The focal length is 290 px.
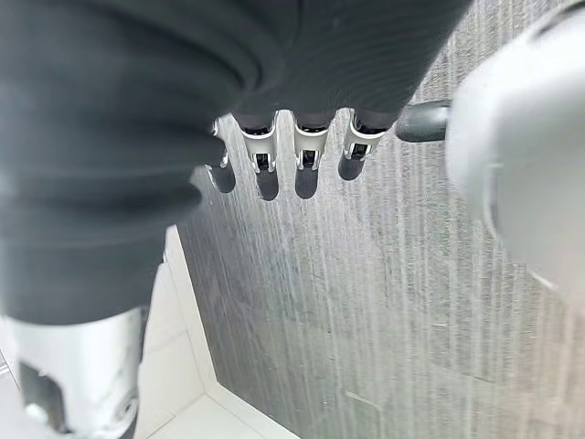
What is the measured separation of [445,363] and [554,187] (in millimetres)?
770

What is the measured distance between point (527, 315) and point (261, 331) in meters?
0.90

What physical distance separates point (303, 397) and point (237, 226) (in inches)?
28.90

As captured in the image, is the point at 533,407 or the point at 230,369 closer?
the point at 533,407

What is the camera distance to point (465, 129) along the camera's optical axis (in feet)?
0.40

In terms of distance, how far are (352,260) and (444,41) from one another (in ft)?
2.56

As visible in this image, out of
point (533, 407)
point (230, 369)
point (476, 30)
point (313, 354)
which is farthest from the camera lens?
point (230, 369)

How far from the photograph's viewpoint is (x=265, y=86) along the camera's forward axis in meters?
0.07

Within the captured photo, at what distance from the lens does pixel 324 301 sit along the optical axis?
934 millimetres

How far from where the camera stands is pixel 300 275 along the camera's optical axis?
977 mm

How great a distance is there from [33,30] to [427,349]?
2.870 feet

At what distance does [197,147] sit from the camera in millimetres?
58

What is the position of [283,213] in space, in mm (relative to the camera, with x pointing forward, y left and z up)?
(950, -16, 68)

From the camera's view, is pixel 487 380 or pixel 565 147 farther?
pixel 487 380

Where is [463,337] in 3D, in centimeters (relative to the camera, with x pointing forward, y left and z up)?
(66.8, -42.8, -23.9)

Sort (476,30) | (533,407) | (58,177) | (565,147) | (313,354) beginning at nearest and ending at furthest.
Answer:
(58,177)
(565,147)
(476,30)
(533,407)
(313,354)

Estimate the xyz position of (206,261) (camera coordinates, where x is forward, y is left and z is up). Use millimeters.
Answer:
(1380, 352, -130)

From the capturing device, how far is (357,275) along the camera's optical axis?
82.1cm

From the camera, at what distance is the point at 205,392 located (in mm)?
1597

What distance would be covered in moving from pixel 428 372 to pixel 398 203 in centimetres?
45.3

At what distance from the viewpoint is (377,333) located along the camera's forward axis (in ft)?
2.72

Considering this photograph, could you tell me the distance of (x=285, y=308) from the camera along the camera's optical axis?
1079mm
